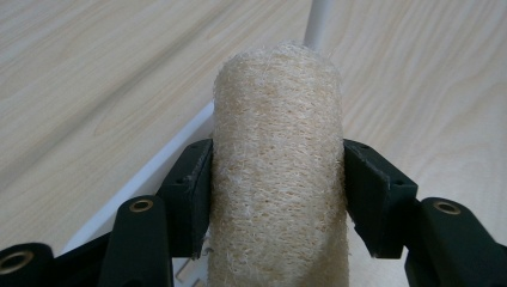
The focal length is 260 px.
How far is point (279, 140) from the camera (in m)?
0.079
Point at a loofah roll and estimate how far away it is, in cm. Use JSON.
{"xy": [279, 230], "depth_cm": 7.1}
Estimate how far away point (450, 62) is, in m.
0.188
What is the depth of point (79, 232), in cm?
11.1
